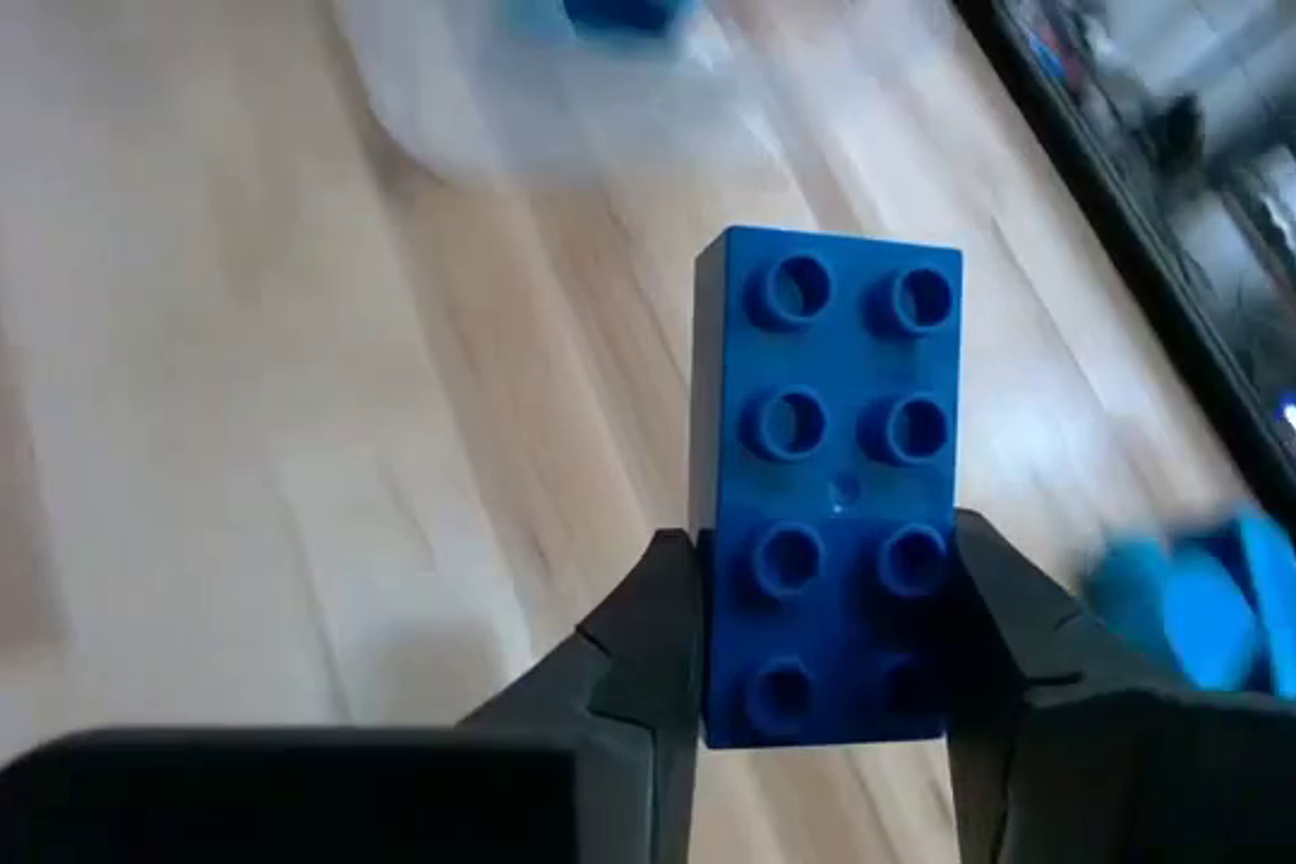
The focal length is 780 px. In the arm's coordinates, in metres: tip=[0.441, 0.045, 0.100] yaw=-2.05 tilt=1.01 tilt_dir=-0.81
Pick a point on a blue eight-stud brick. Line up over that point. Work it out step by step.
Blue eight-stud brick: at (829, 457)
Going straight down, the gripper lands at: (770, 569)
Gap right in the image ≈ -0.006 m, ignoring height (the point only appears right of the landing spot because of the viewpoint)
Gap up in the image ≈ 0.005 m
Image right, in the arm's axes = (cos(yaw), sin(yaw)) = (cos(-2.05), sin(-2.05)) = (-0.461, -0.887)
Image up, in the arm's axes = (-sin(yaw), cos(yaw)) = (0.887, -0.461)
Move = gap right · image right + gap up · image up = -0.006 · (-0.461, -0.887) + 0.005 · (0.887, -0.461) = (0.007, 0.003) m
New position = tip + move = (0.441, 0.045) + (0.007, 0.003) = (0.448, 0.048) m
Length of the move = √(0.007² + 0.003²) = 0.008 m
Lined up before the move (within 0.02 m)? 0.008 < 0.02, so yes
